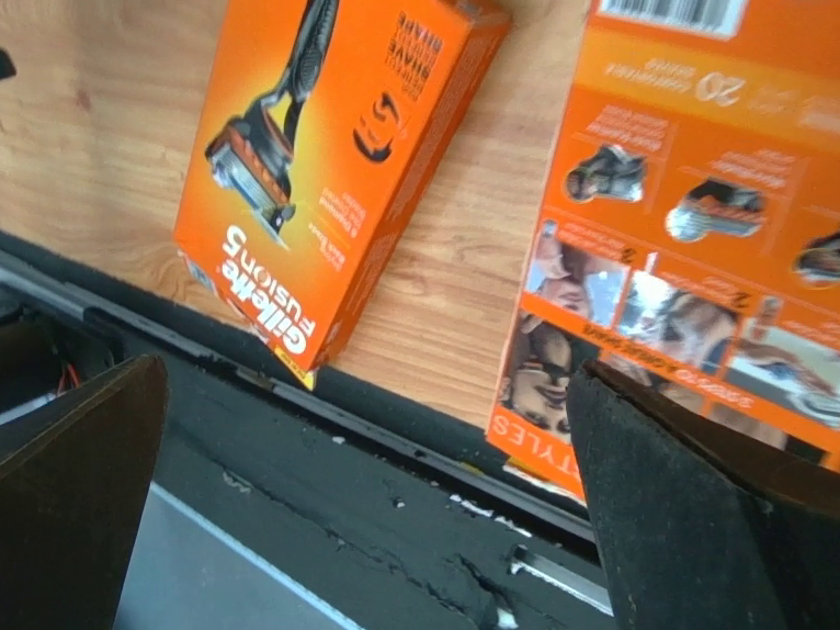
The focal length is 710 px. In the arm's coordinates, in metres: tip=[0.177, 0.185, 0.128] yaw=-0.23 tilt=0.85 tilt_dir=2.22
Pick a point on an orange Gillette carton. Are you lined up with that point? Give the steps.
Orange Gillette carton: pixel (361, 37)
Spot straight below the gripper: (571, 256)
Offset right in the picture ≈ -0.082 m
Offset up in the picture ≈ 0.061 m
Picture right, in the arm's axes = (cos(yaw), sin(yaw)) = (cos(-0.23), sin(-0.23)) = (0.974, -0.228)
Picture up, in the arm's axes = (-sin(yaw), cos(yaw)) = (0.228, 0.974)
Move = offset right × picture right + offset up × picture up = -0.082 × (0.974, -0.228) + 0.061 × (0.228, 0.974) = (-0.066, 0.078) m
Goal = tip + move = (0.177, 0.185) + (-0.066, 0.078) = (0.111, 0.263) m
Length of the move = √((-0.066)² + 0.078²) = 0.102 m
Lined up (within 0.02 m)? 0.102 ≥ 0.02, so no
